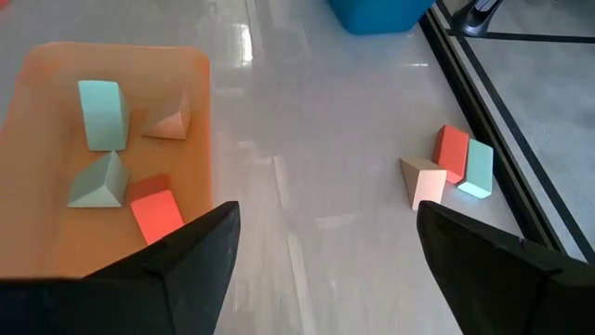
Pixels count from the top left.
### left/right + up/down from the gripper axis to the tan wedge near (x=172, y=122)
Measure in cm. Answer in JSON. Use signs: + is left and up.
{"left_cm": 11.7, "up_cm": 0.2}

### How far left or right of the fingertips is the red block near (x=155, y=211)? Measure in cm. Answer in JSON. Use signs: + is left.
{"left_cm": 11.6}

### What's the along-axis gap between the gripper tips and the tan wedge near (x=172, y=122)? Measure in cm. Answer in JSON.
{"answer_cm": 15.7}

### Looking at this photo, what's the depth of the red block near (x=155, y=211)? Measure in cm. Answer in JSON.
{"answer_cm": 22.4}

